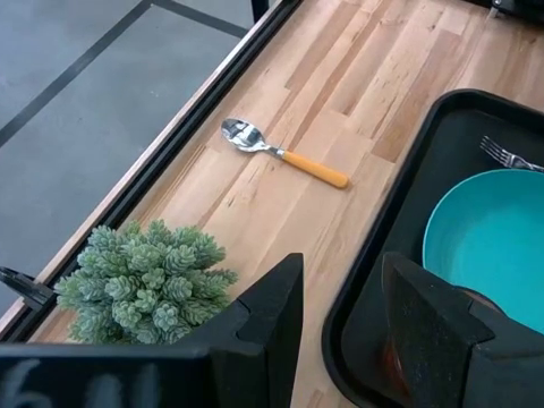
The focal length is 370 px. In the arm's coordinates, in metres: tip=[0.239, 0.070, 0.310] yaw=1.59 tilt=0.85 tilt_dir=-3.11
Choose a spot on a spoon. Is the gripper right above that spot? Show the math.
Spoon: pixel (239, 132)
Going straight down, the gripper lands at: (329, 366)
Gap right in the image ~ -0.121 m
Gap up in the image ~ 0.303 m
Image right, in the arm's axes = (cos(yaw), sin(yaw)) = (cos(1.59), sin(1.59)) = (-0.019, 1.000)
Image up, in the arm's axes = (-sin(yaw), cos(yaw)) = (-1.000, -0.019)
Move = gap right * image right + gap up * image up = -0.121 * (-0.019, 1.000) + 0.303 * (-1.000, -0.019) = (-0.301, -0.127) m
New position = tip + move = (0.239, 0.070) + (-0.301, -0.127) = (-0.062, -0.057) m
Distance to move = sqrt((-0.301)**2 + (-0.127)**2) = 0.327 m
Lined up (within 0.02 m)? 0.327 >= 0.02, so no
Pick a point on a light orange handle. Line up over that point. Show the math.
Light orange handle: pixel (328, 175)
Going straight down, the gripper lands at: (329, 366)
Gap right in the image ~ 0.002 m
Gap up in the image ~ 0.239 m
Image right, in the arm's axes = (cos(yaw), sin(yaw)) = (cos(1.59), sin(1.59)) = (-0.019, 1.000)
Image up, in the arm's axes = (-sin(yaw), cos(yaw)) = (-1.000, -0.019)
Move = gap right * image right + gap up * image up = 0.002 * (-0.019, 1.000) + 0.239 * (-1.000, -0.019) = (-0.239, -0.003) m
New position = tip + move = (0.239, 0.070) + (-0.239, -0.003) = (0.000, 0.067) m
Distance to move = sqrt((-0.239)**2 + (-0.003)**2) = 0.239 m
Lined up before moving (within 0.02 m)? 0.239 >= 0.02, so no
